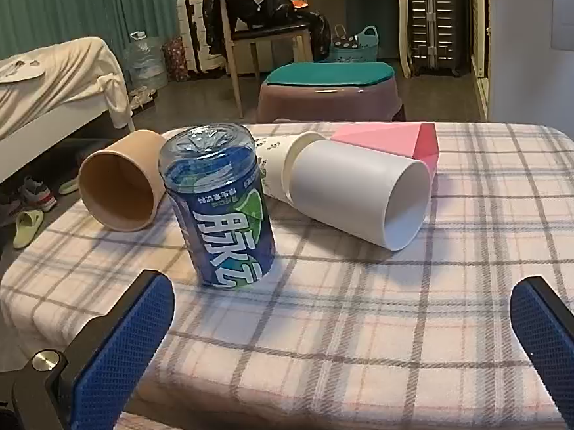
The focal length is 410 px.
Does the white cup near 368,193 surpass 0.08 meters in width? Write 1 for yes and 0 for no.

0

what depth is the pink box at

~0.357 meters

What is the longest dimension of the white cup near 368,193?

~0.116 meters

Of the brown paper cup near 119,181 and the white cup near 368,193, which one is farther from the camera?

The brown paper cup

